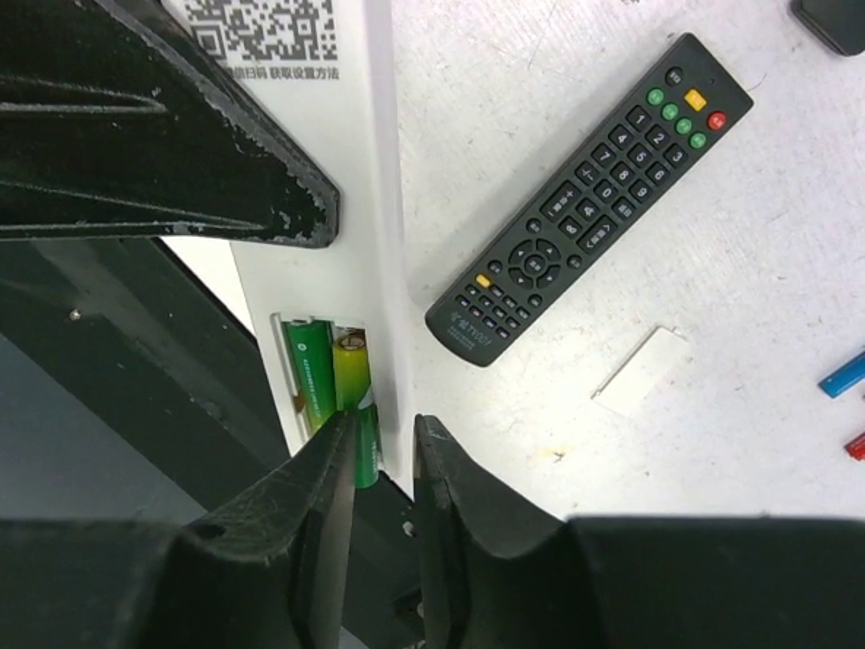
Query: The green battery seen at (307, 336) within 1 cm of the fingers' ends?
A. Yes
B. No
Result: B. No
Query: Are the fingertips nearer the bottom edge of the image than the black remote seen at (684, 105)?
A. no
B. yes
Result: B. yes
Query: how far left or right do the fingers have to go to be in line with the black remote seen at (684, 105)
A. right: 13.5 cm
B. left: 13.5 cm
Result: A. right: 13.5 cm
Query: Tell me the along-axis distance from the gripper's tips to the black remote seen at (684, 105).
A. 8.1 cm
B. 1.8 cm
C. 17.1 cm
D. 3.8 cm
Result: C. 17.1 cm
